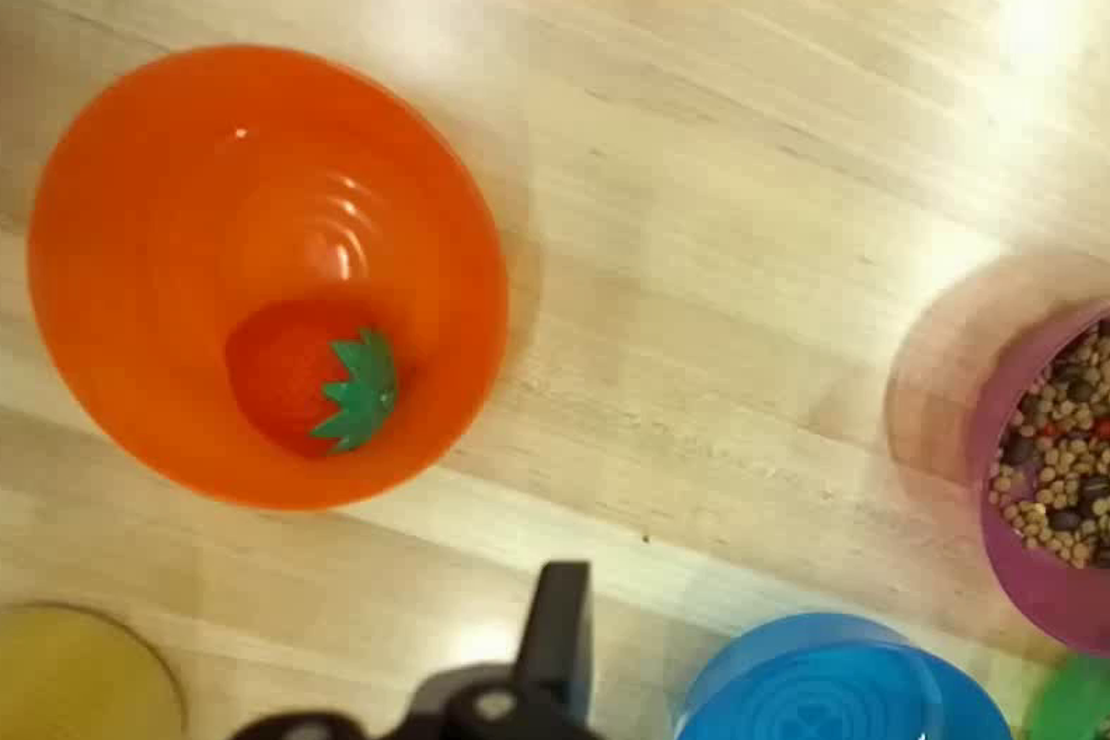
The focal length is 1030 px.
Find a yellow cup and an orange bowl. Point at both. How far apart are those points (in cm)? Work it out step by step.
Yellow cup: at (56, 737), depth ≈ 28.3 cm
Orange bowl: at (264, 281), depth ≈ 30.6 cm
Offset across the image ≈ 13.9 cm
Depth offset = 30.6 − 28.3 = 2.3 cm
Straight-line distance = √(offset across the image² + depth offset²) = √(13.9² + 2.3²) = 14.1 cm
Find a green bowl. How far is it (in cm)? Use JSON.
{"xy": [1072, 730], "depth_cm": 34.6}
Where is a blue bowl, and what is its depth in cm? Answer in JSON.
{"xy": [813, 730], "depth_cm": 37.2}
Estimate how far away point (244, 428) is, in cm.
29.8
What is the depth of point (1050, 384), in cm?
33.2
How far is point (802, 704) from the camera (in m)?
0.368
